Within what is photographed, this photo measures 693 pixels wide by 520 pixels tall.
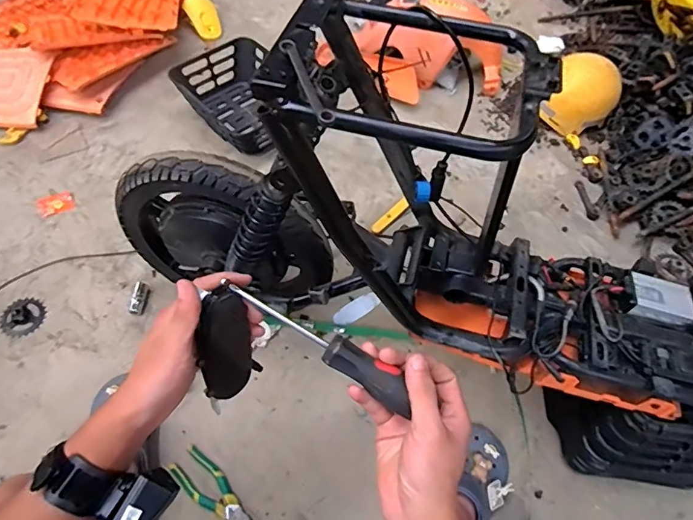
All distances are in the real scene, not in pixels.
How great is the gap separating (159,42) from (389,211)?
0.83 metres

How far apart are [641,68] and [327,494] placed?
4.621 feet

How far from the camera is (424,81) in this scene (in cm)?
140.8

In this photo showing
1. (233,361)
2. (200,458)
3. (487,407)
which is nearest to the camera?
(233,361)

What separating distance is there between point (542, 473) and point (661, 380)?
1.022 feet

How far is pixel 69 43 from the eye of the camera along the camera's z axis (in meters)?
1.32

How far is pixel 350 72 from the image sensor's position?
0.63 m

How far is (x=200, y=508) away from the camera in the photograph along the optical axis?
2.598 ft

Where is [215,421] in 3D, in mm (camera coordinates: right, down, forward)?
(-246, 304, 879)

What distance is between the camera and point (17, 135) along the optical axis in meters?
1.23

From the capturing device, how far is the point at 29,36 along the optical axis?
1386mm

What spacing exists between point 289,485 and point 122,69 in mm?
1159

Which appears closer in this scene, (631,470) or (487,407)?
(631,470)

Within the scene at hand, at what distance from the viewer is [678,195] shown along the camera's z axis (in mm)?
1179

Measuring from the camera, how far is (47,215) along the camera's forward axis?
3.621ft

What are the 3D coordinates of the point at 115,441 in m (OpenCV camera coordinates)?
(-0.181, 0.142, 0.366)

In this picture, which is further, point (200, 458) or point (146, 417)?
point (200, 458)

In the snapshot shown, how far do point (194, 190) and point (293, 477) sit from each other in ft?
1.75

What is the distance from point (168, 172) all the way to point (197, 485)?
0.53 meters

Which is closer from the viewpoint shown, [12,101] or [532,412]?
[532,412]

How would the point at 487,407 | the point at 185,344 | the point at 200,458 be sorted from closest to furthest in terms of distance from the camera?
1. the point at 185,344
2. the point at 200,458
3. the point at 487,407

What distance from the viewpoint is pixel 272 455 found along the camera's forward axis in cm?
86.2

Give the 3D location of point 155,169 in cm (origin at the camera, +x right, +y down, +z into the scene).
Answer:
(-28.5, -13.5, 71.0)
